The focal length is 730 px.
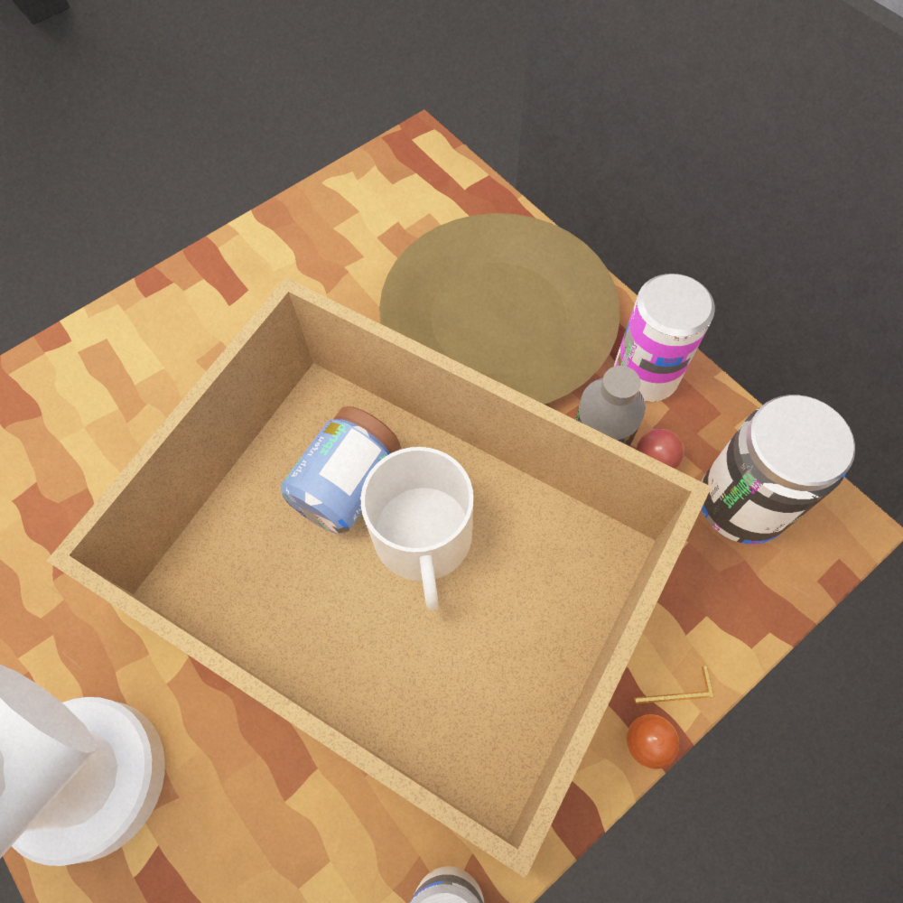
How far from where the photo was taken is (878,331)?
786 millimetres

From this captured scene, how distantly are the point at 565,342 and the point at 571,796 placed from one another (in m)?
0.421

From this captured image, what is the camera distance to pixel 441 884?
1.448 feet

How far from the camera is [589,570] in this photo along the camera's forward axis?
2.137 ft

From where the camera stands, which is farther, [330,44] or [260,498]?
[330,44]

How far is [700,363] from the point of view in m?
0.744

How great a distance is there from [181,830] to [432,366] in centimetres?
41.7

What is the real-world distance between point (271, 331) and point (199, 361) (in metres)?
0.147

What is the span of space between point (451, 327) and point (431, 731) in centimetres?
39.4

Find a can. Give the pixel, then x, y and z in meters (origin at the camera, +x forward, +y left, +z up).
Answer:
(665,332), at (0.619, -0.180, 0.100)

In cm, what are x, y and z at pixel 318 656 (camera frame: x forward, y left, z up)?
(62.4, 11.3, -17.4)

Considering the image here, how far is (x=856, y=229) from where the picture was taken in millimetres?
734

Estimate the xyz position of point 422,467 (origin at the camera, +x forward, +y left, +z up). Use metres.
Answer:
(0.640, 0.026, -0.014)

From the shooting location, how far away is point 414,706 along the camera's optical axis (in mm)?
605

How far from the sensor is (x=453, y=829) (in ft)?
1.515

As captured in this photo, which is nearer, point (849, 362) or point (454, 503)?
point (454, 503)

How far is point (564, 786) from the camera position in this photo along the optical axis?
47.1 cm

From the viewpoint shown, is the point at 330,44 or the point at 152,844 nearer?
the point at 152,844

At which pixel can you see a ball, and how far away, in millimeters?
(662, 447), 658 millimeters
